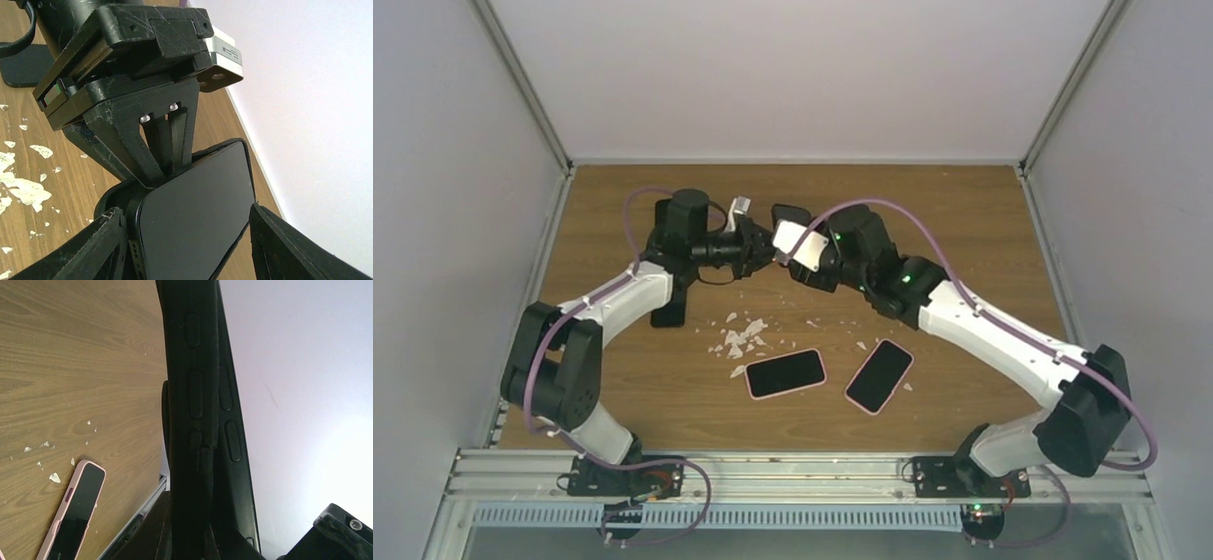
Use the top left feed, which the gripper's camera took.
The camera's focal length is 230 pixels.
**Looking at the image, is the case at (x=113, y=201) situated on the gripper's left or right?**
Left.

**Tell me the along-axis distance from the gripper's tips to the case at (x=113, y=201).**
0.6 in.

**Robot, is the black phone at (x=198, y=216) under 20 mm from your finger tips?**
No.

